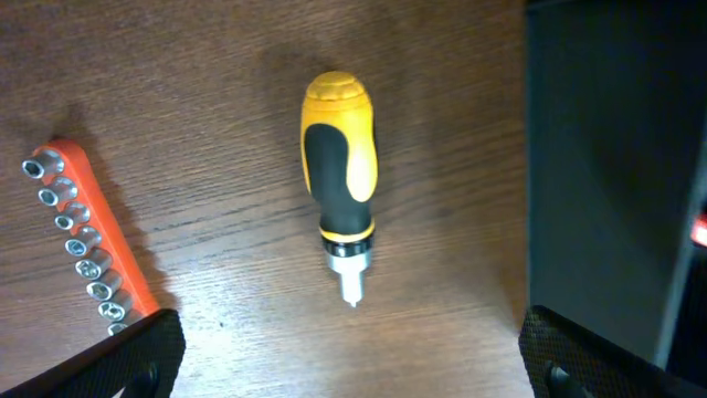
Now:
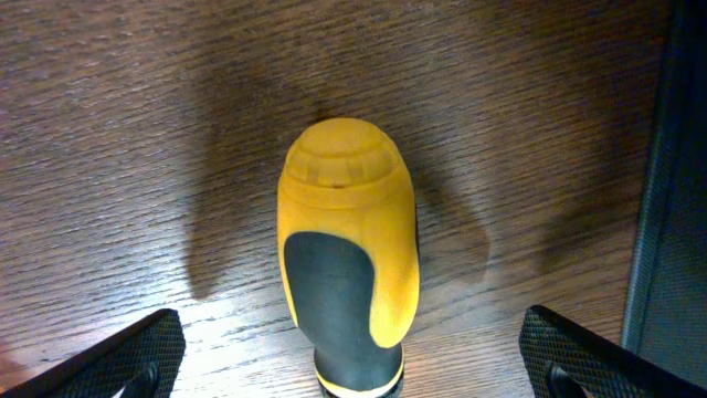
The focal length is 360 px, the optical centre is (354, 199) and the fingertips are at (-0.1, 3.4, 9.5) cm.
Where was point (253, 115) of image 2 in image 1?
[290, 73]
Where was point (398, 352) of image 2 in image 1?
[366, 208]
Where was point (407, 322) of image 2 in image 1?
[369, 185]
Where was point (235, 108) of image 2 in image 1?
[281, 69]
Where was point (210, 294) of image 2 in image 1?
[259, 186]
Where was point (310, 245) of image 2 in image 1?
[317, 130]
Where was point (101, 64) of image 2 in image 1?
[211, 43]
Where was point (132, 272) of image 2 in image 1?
[213, 170]
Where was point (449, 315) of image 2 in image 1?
[407, 210]
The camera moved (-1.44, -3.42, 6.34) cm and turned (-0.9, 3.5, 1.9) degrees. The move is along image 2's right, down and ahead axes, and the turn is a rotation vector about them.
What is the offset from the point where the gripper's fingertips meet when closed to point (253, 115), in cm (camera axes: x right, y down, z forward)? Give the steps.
In image 1: (290, 73)
Lens distortion: small
Without the rotation = (290, 73) rotated by (0.9, -3.5, -1.9) degrees = (262, 67)
Parallax in y = 67 - 115 = -48 px
Pixels from centre = 67 - 199 = -132 px
Depth = (focal length × move down - pixels from centre × move ahead) / parallax = (360 × (-3.42) - (-132) × 6.34) / (-48) = (-1231.2 - (-836.88)) / (-48) = -394.32 / (-48) = 8.2 cm
Right of the camera = (x - centre x) × depth / focal length = (253 - 354) × 8.2 / 360 = -2.3 cm
Down from the camera = (y - centre y) × depth / focal length = (115 - 199) × 8.2 / 360 = -1.9 cm
Offset = (right, down, depth) - fingertips = (-2.3, -1.9, 8.2) - (-0.1, 3.4, 9.5) = (-2.2, -5.3, -1.3) cm
Between the fingers? no
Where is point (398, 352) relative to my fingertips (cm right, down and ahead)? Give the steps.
In image 1: (366, 208)
Lens distortion: small
Without the rotation = (366, 208) rotated by (0.9, -3.5, -1.9) degrees = (344, 202)
Parallax in y = 202 - 352 = -150 px
Pixels from centre = 202 - 199 = 3 px
Depth = (focal length × move down - pixels from centre × move ahead) / parallax = (360 × (-3.42) - 3 × 6.34) / (-150) = (-1231.2 - 19.02) / (-150) = -1250.22 / (-150) = 8.3 cm
Right of the camera = (x - centre x) × depth / focal length = (398 - 354) × 8.3 / 360 = 1.0 cm
Down from the camera = (y - centre y) × depth / focal length = (352 - 199) × 8.3 / 360 = 3.5 cm
Offset = (right, down, depth) - fingertips = (1.0, 3.5, 8.3) - (-0.1, 3.4, 9.5) = (1.1, 0.1, -1.2) cm
Between the fingers? yes
